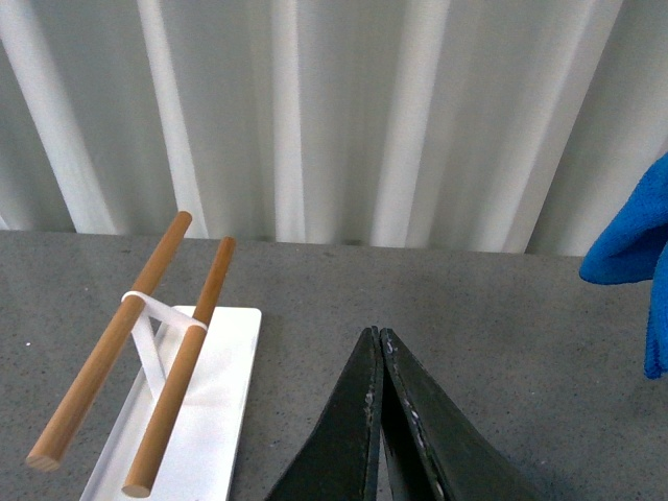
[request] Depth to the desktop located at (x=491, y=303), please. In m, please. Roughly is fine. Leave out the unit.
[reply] 0.54
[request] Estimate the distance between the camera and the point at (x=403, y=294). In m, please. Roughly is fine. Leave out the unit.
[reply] 0.54
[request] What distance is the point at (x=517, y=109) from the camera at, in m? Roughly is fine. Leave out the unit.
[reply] 0.53
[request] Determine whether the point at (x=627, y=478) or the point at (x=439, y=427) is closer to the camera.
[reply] point at (x=439, y=427)
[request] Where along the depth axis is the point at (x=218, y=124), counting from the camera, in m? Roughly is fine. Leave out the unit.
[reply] 0.53
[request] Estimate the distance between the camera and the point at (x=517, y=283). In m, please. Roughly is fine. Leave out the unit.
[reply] 0.58
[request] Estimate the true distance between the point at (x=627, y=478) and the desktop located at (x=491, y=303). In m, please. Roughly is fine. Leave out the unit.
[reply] 0.23
